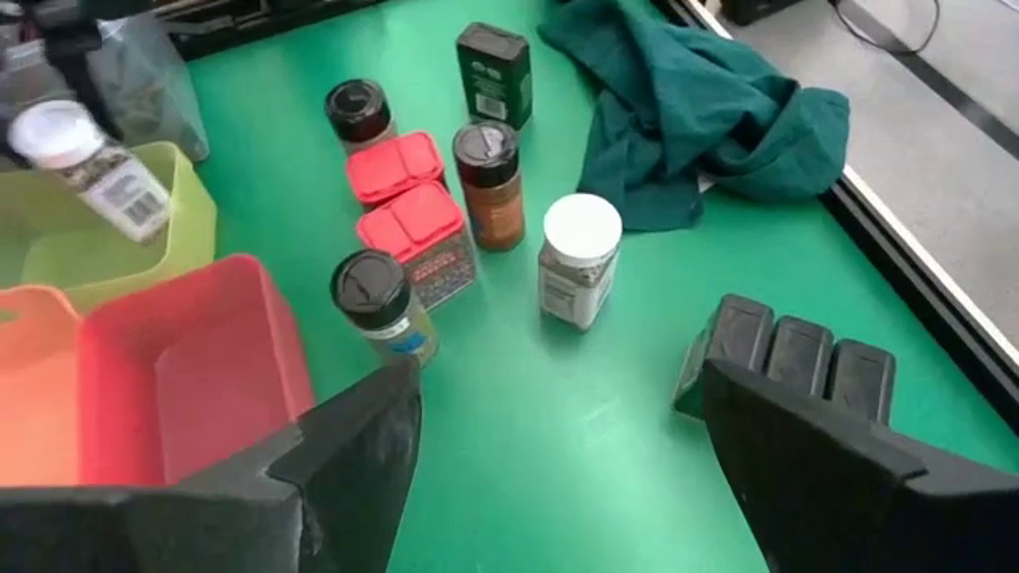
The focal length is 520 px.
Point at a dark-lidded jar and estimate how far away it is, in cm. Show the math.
Position in the image: (376, 301)
Endpoints: (361, 332), (411, 290)
Span in pixels = sqrt((411 - 361)^2 + (332 - 290)^2) = 65 px
Actual span ≈ 4.0 cm
Depth = focal length * actual span / span in pixels = 520 * 4.0 / 65 = 32.0 cm
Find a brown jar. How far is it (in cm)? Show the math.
Position in the image: (486, 150)
Endpoints: (463, 188), (519, 183)
Span in pixels = sqrt((519 - 463)^2 + (188 - 183)^2) = 56 px
Actual span ≈ 3.9 cm
Depth = focal length * actual span / span in pixels = 520 * 3.9 / 56 = 36.2 cm
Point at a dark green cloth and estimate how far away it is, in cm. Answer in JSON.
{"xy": [702, 110], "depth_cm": 40.0}
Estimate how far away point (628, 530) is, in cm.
32.9
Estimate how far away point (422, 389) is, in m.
0.38
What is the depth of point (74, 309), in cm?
34.6
